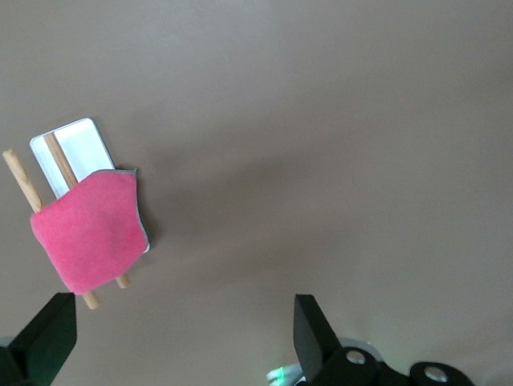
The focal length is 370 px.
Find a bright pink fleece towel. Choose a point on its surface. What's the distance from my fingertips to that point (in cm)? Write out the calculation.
Where the fingertips would meet: pixel (187, 300), depth ≈ 16.4 cm
Bright pink fleece towel: pixel (90, 232), depth ≈ 49.0 cm
Forward = object depth − fingertip depth = 49.0 − 16.4 = 32.6 cm
Right of the fingertips ≈ -15.0 cm
Down from the fingertips ≈ 3.3 cm
Total distance = √(forward² + right² + down²) = √(32.6² + (-15.0)² + 3.3²) = 36.0 cm
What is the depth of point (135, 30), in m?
0.527
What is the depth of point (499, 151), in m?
0.581
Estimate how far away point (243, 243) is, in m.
0.622
